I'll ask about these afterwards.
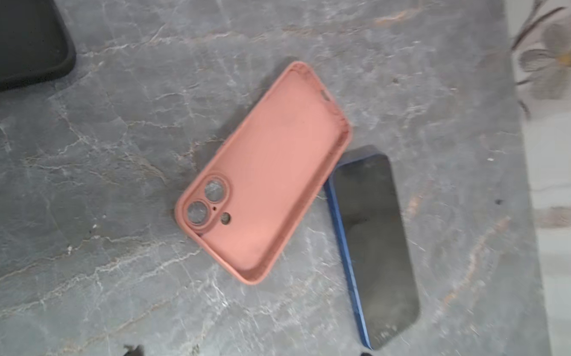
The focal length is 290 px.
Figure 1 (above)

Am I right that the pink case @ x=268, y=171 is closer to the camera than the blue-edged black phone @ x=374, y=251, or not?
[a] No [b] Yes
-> b
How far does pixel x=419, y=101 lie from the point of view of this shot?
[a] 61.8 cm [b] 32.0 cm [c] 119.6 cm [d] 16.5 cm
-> b
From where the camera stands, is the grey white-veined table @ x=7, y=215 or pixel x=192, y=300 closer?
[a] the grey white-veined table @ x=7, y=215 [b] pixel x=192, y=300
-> a
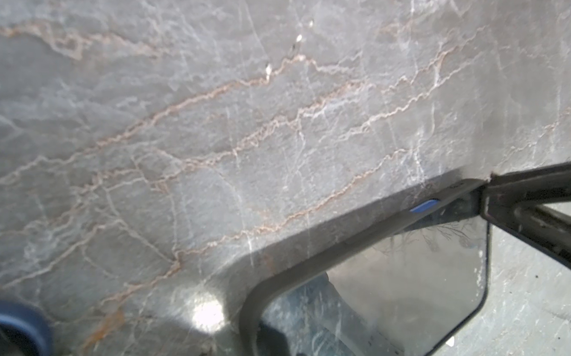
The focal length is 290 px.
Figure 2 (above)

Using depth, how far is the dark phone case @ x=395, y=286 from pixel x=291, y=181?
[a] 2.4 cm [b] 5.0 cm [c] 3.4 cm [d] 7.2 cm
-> d
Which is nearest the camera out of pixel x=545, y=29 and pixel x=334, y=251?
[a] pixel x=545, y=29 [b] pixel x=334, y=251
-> b
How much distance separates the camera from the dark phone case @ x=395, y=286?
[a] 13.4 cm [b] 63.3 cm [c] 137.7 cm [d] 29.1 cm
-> a
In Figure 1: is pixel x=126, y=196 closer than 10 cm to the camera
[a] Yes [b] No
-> b
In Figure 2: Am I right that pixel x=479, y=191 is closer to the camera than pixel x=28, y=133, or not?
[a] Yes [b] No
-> b
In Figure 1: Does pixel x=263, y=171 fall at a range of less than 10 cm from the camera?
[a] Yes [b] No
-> b
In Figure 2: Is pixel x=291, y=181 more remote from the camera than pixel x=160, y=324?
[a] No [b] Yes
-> b
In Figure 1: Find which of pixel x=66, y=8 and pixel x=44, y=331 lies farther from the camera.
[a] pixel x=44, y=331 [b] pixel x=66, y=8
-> b
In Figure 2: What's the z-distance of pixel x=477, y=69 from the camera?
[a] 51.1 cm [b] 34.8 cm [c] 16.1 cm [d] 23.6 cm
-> c
